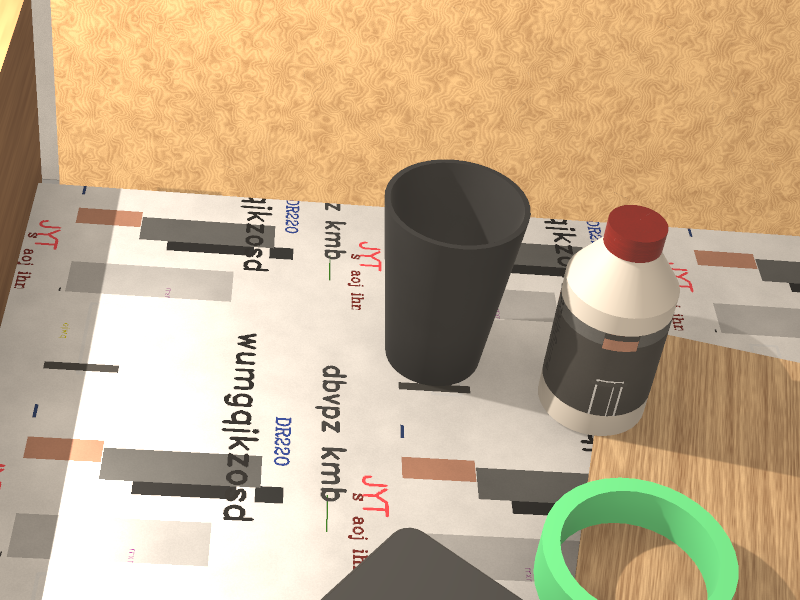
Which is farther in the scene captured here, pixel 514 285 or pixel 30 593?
pixel 514 285

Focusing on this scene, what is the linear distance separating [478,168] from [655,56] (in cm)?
34.3

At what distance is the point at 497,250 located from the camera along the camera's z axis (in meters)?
0.73

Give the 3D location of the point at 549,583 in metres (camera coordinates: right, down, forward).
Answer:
(0.069, 0.131, 0.679)

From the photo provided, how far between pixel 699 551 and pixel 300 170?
1.692ft

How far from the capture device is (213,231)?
2.875 ft

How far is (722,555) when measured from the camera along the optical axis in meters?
0.69

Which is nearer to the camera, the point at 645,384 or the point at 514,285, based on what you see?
the point at 645,384

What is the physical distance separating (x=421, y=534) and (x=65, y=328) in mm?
235

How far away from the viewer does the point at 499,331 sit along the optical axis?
2.744 ft

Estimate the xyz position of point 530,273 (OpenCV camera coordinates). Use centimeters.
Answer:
(7.8, -1.6, 87.9)

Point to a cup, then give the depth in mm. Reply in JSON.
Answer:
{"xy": [442, 277], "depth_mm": 735}

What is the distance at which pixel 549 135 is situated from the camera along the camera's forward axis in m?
1.11

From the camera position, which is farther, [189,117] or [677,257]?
[189,117]

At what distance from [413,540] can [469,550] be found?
31mm

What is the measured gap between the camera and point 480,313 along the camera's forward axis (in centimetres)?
76.2

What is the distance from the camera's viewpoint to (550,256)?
0.89 m

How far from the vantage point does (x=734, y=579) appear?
68.3 centimetres
